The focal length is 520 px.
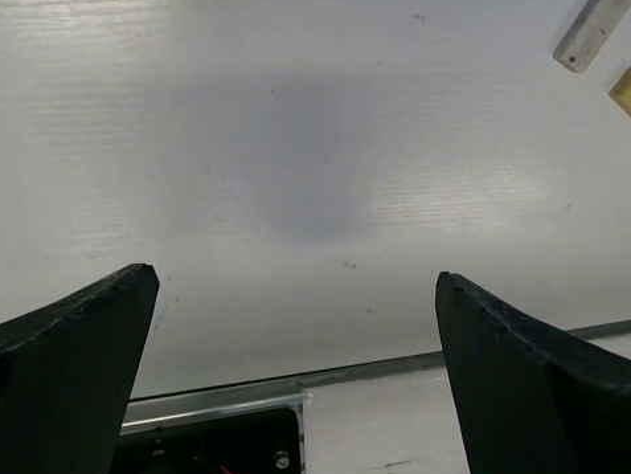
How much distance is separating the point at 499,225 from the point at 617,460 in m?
0.319

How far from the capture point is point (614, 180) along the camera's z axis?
0.370 m

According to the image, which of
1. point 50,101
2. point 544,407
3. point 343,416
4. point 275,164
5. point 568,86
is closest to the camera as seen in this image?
point 544,407

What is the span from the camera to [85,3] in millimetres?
255

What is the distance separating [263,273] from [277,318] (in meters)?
0.036

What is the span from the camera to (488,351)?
10.4 cm

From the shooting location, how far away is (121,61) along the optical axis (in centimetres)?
27.0

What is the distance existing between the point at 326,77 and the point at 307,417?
24.5 cm

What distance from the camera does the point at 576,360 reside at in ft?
0.270

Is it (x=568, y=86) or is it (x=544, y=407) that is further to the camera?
(x=568, y=86)

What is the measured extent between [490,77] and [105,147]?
0.763ft

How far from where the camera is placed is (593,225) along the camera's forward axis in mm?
382

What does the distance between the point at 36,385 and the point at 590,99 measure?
1.178 feet

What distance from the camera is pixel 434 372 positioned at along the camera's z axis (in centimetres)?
40.0

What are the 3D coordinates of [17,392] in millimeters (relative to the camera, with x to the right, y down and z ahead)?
(-48, 25, 84)

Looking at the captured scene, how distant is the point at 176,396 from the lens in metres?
0.366

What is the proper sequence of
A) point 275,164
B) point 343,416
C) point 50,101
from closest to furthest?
1. point 50,101
2. point 275,164
3. point 343,416

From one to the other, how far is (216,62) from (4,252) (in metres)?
0.164

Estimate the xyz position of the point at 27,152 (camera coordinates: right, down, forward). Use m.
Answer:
(-0.157, -0.046, 0.279)

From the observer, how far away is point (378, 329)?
379 mm

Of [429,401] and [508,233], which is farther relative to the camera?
[429,401]

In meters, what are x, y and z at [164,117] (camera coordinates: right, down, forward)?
(-0.084, -0.067, 0.287)

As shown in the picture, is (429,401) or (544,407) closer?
(544,407)
